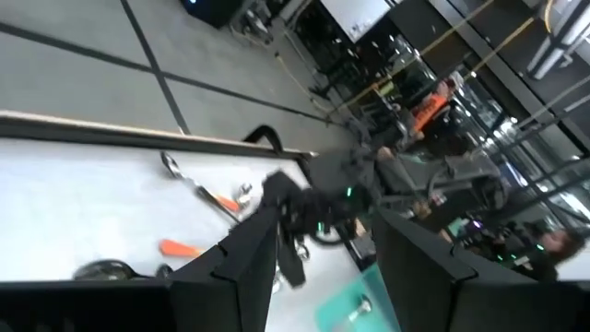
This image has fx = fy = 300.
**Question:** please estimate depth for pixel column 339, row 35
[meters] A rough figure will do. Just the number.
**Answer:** 5.03

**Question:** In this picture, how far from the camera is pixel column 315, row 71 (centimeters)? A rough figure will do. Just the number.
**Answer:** 525

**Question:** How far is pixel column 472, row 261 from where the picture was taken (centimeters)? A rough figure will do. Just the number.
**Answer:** 7

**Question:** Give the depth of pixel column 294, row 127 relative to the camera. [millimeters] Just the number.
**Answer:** 3335

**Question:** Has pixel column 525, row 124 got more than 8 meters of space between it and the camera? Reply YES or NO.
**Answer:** NO

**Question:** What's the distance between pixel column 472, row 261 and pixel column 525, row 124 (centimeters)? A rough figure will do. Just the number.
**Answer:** 501

